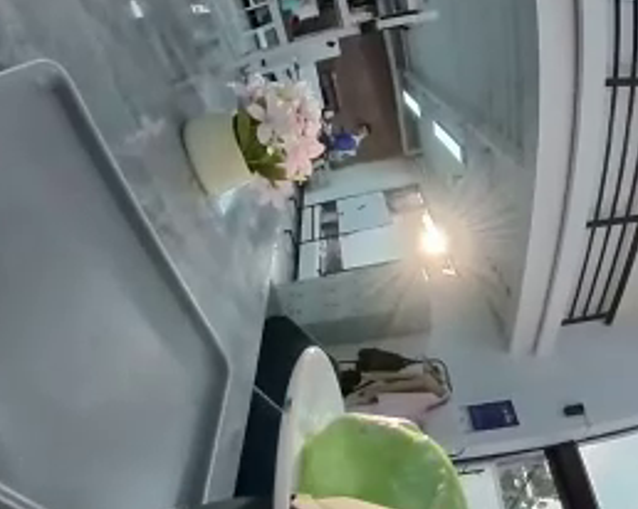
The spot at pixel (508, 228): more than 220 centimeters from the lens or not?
Yep
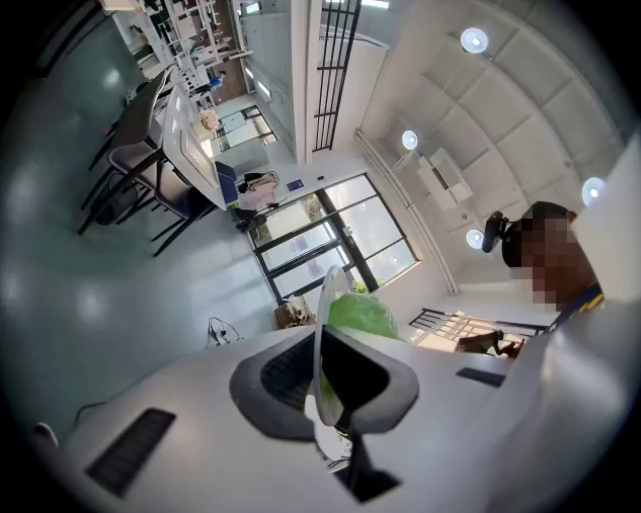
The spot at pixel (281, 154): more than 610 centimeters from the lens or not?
Nope
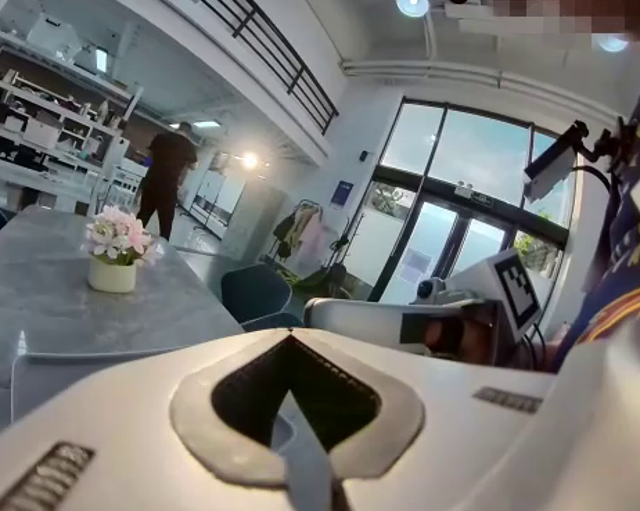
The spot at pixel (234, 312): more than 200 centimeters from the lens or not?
Nope
